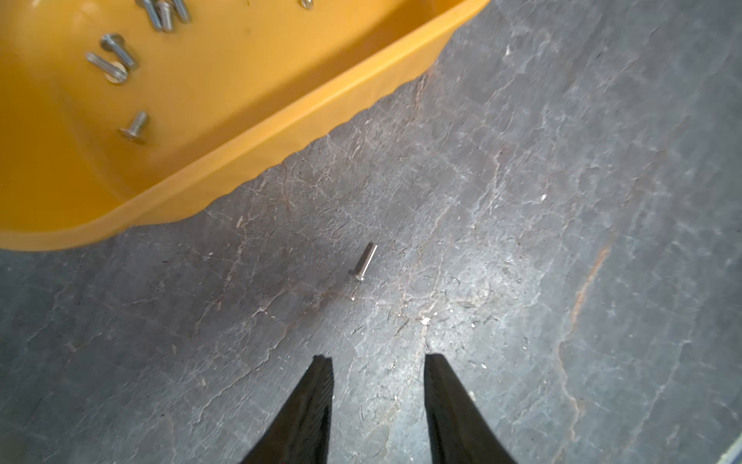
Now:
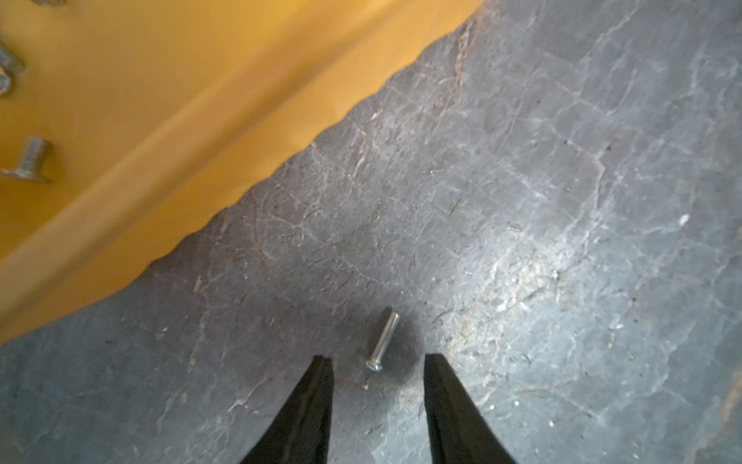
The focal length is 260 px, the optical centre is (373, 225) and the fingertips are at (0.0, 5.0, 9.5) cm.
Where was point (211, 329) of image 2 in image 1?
[245, 254]
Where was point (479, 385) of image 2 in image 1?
[427, 297]
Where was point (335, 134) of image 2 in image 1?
[342, 130]
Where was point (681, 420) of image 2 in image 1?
[549, 322]
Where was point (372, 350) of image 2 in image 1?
[358, 272]
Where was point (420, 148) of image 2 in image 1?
[394, 144]
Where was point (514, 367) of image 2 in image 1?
[450, 286]
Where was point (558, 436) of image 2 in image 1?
[477, 334]
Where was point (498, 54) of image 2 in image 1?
[440, 95]
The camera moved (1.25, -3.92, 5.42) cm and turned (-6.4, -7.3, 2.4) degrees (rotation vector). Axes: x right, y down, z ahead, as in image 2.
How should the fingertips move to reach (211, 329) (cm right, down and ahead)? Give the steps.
Match in image 1: (245, 254)
Lens distortion: small
Without the rotation = (245, 254) rotated by (6.4, 7.3, -2.4) degrees = (285, 228)
Shift in y = 228 - 329 = -101 px
Pixels from centre = 228 - 225 = 3 px
Depth = (focal length * move down - pixels from centre * move ahead) / shift = (260 * (-3.92) - 3 * 5.42) / (-101) = (-1019.2 - 16.26) / (-101) = -1035.46 / (-101) = 10.3 cm
Right of the camera: about -6.5 cm
Down from the camera: about 3.9 cm
Offset = (right, down, depth) - fingertips = (-6.5, 3.9, 10.3) - (0.0, 5.0, 9.5) = (-6.5, -1.1, 0.8) cm
Would closing now pinch that exact spot? no
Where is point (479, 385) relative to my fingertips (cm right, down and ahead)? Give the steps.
Match in image 1: (427, 297)
Lens distortion: small
Without the rotation = (427, 297) rotated by (6.4, 7.3, -2.4) degrees = (463, 265)
Shift in y = 265 - 385 = -120 px
Pixels from centre = 265 - 225 = 40 px
Depth = (focal length * move down - pixels from centre * move ahead) / shift = (260 * (-3.92) - 40 * 5.42) / (-120) = (-1019.2 - 216.8) / (-120) = -1236 / (-120) = 10.3 cm
Right of the camera: about 4.2 cm
Down from the camera: about 6.0 cm
Offset = (right, down, depth) - fingertips = (4.2, 6.0, 10.3) - (0.0, 5.0, 9.5) = (4.2, 1.0, 0.8) cm
Would closing now pinch that exact spot? maybe
